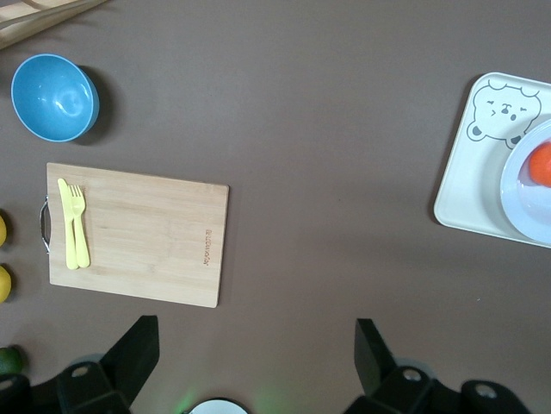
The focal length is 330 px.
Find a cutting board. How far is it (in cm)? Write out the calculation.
Pixel: (153, 228)
Edge pixels: (51, 224), (222, 247)
Apparent size = √((222 - 51)² + (247 - 224)²) = 173 px
Physical size ≈ 32.5 cm
Depth = focal length × physical size / apparent size = 330 × 32.5 / 173 = 62.0 cm
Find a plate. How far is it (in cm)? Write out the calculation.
Pixel: (525, 198)
Edge pixels: (525, 135), (525, 235)
Apparent size = 235 - 135 = 100 px
Physical size ≈ 17.9 cm
Depth = focal length × physical size / apparent size = 330 × 17.9 / 100 = 59.1 cm
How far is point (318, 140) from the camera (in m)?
0.583
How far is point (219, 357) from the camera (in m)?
0.677
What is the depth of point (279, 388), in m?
0.688
